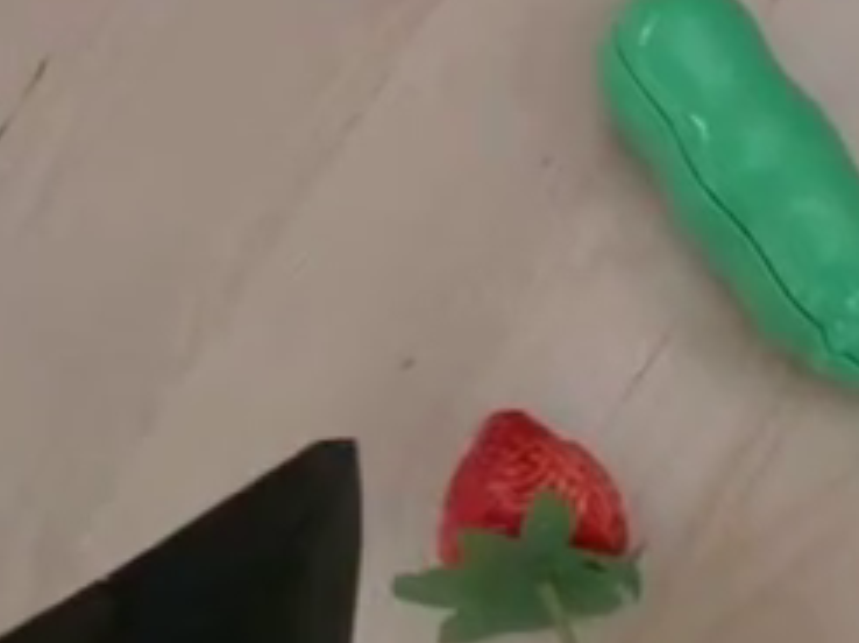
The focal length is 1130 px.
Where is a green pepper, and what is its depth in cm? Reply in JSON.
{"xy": [815, 249], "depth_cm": 18.2}
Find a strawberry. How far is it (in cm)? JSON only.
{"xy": [536, 567], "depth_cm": 17.2}
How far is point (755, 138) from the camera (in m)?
0.186
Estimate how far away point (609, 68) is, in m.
0.203
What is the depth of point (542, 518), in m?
0.174
